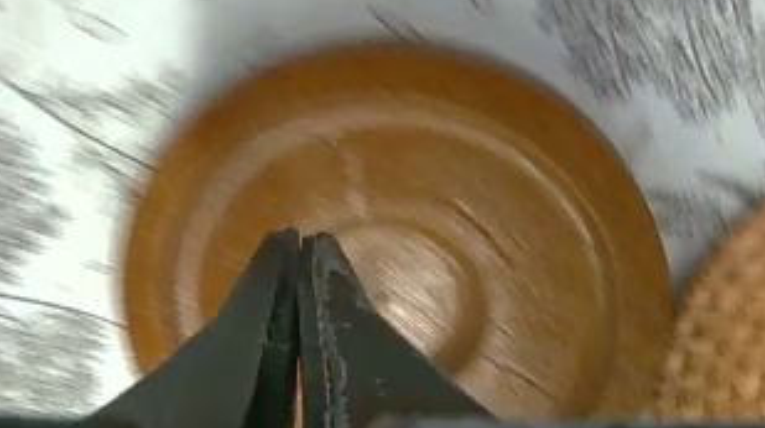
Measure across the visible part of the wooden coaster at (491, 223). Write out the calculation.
True size ≈ 10.1 cm
Edge pixels: (147, 188), (665, 258)
Size in pixels = √((665 - 147)² + (258 - 188)²) = 523 px
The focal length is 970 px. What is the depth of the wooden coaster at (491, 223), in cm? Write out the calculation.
Distance = focal length · true size / size in pixels = 970 · 10.1 / 523 = 18.7 cm
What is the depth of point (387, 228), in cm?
19.3
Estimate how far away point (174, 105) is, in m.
0.197
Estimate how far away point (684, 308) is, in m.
0.189
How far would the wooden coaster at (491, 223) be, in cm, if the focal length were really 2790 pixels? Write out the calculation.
Distance = focal length · true size / size in pixels = 2790 · 10.1 / 523 = 53.9 cm
